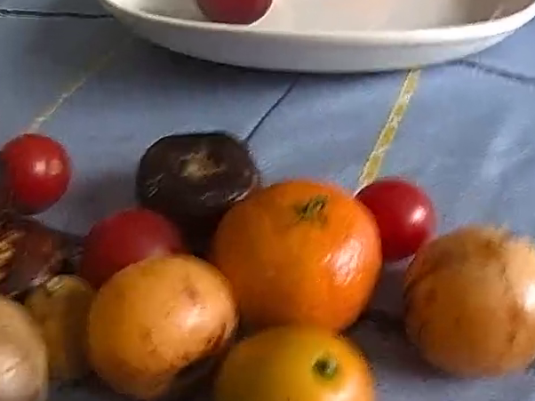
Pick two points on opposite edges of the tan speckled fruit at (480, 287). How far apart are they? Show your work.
True size ≈ 3.9 cm
Opposite edges: (480, 226), (480, 375)
Size in the image = 375 − 226 = 149 px
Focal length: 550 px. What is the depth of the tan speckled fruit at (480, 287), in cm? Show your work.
Depth = focal length × true size / size in the image = 550 × 3.9 / 149 = 14.4 cm
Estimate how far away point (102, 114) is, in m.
0.233
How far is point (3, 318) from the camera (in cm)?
11.7
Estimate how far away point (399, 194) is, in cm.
16.4
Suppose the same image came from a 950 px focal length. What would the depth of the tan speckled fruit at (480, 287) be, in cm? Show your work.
Depth = focal length × true size / size in the image = 950 × 3.9 / 149 = 24.9 cm
